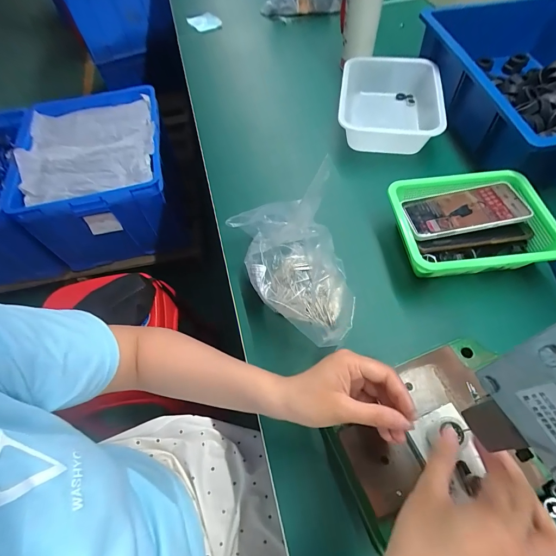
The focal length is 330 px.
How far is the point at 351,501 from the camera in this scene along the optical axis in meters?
0.322

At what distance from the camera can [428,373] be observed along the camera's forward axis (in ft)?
1.191

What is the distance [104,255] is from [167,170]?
0.424 meters

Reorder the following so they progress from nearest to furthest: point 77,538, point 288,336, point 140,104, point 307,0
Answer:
point 77,538
point 288,336
point 307,0
point 140,104

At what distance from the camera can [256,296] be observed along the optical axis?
472mm

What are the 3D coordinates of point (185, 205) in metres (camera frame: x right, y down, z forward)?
(-0.412, -0.322, 1.450)

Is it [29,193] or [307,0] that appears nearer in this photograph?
[307,0]

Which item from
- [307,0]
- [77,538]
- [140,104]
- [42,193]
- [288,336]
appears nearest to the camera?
[77,538]

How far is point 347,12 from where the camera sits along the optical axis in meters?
0.676

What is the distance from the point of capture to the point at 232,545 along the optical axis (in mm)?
429

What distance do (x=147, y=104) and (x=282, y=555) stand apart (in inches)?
58.00

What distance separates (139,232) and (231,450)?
3.127ft

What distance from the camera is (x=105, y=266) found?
1.304 meters

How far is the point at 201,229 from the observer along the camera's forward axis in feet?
4.957

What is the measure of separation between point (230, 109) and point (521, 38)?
0.843m

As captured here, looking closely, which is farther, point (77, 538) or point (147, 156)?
point (147, 156)

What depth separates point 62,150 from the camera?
1159 mm

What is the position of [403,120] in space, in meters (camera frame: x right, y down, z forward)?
(0.272, -0.342, 0.713)

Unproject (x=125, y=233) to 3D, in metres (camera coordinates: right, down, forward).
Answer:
(-0.556, -0.162, 1.195)

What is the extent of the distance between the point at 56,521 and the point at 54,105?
1620 mm

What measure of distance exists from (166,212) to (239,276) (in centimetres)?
111.2

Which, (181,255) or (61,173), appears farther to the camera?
(181,255)

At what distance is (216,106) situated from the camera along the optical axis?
3.892 ft
